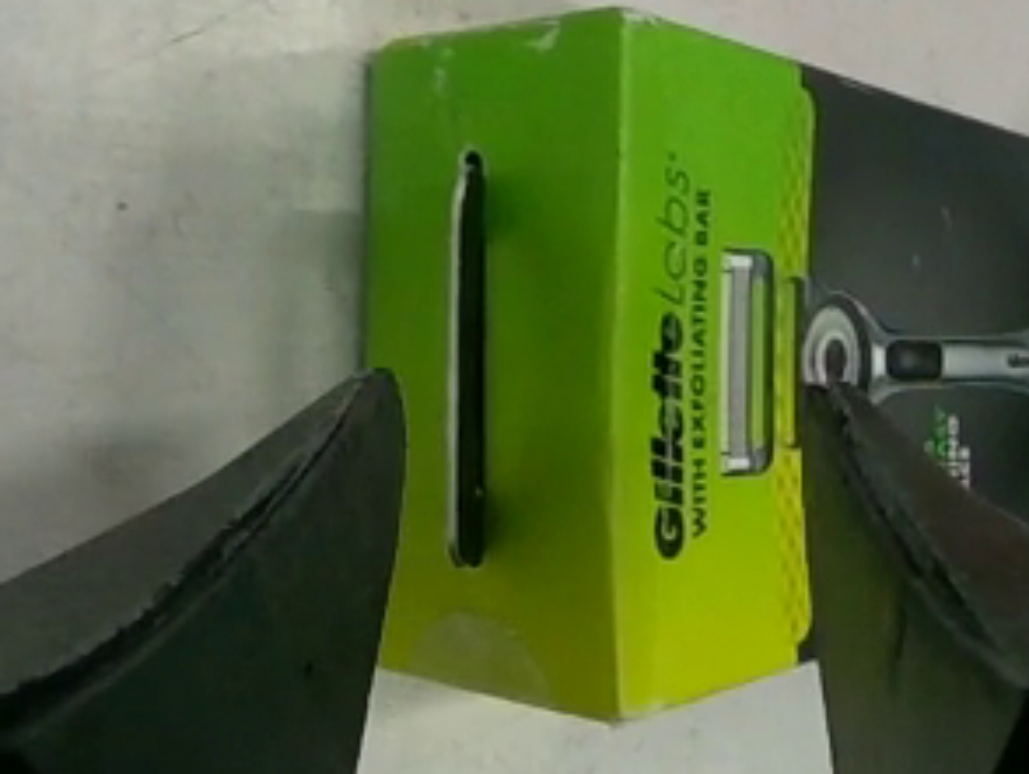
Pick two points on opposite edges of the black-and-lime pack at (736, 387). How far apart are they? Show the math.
Actual span ≈ 9.3 cm
Edges: (736, 43), (736, 681)
Apparent span = 681 - 43 = 638 px
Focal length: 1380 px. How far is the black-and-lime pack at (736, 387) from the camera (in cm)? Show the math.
Distance from the camera = focal length · actual span / apparent span = 1380 · 9.3 / 638 = 20.1 cm
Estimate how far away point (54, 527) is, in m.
0.177
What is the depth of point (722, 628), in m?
0.197
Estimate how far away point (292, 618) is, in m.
0.103
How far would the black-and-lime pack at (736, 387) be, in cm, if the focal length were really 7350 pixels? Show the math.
Distance from the camera = focal length · actual span / apparent span = 7350 · 9.3 / 638 = 107.1 cm
